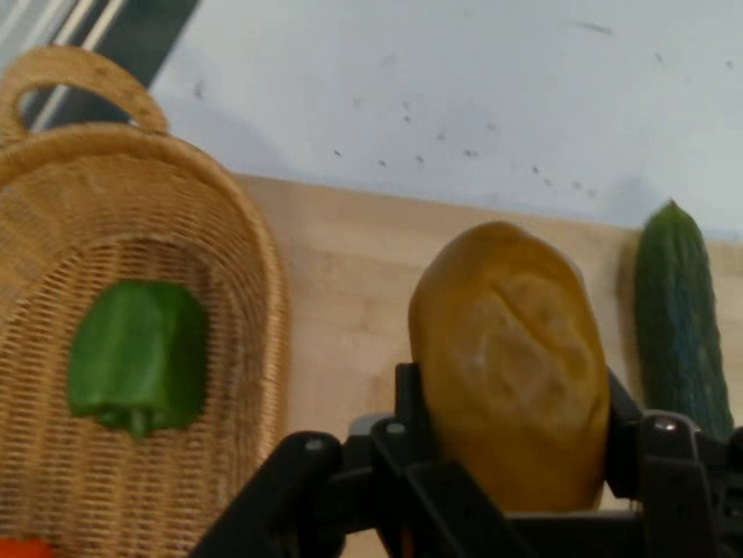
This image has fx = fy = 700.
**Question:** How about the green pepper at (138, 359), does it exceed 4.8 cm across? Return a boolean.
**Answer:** true

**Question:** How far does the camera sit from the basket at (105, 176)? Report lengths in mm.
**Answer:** Along the camera's viewing axis, the basket at (105, 176) is 450 mm out.

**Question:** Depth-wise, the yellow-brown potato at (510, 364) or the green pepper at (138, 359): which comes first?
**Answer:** Of the yellow-brown potato at (510, 364) and the green pepper at (138, 359), the camera is closer to the yellow-brown potato.

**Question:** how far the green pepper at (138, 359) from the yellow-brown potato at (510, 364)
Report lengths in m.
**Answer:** In the real scene, the green pepper at (138, 359) and the yellow-brown potato at (510, 364) are separated by 0.276 m, point to point.

